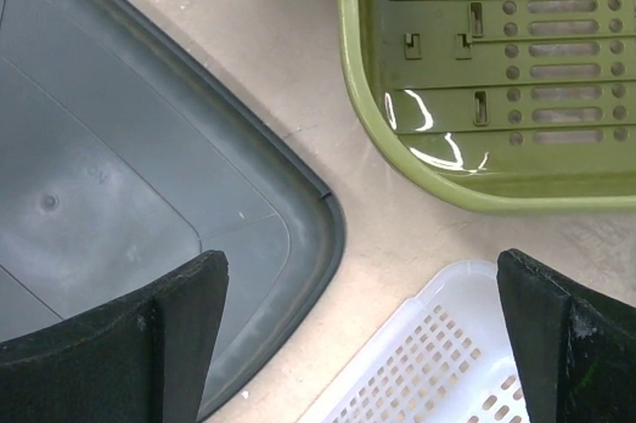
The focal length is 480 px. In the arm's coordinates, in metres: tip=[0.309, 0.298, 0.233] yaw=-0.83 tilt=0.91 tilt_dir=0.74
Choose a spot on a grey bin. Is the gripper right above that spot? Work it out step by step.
Grey bin: pixel (118, 164)
Where the gripper would land: (364, 234)
Error right in the image ~ -0.157 m
Error up in the image ~ 0.047 m
Image right, in the arm's axes = (cos(yaw), sin(yaw)) = (cos(-0.83), sin(-0.83)) = (0.675, -0.738)
Image up, in the arm's axes = (-sin(yaw), cos(yaw)) = (0.738, 0.675)
Move = error right * image right + error up * image up = -0.157 * (0.675, -0.738) + 0.047 * (0.738, 0.675) = (-0.071, 0.148) m
Goal = tip + move = (0.309, 0.298) + (-0.071, 0.148) = (0.238, 0.446) m
Length of the move = sqrt((-0.071)**2 + 0.148**2) = 0.164 m
Lined up (within 0.02 m)? 0.164 >= 0.02, so no
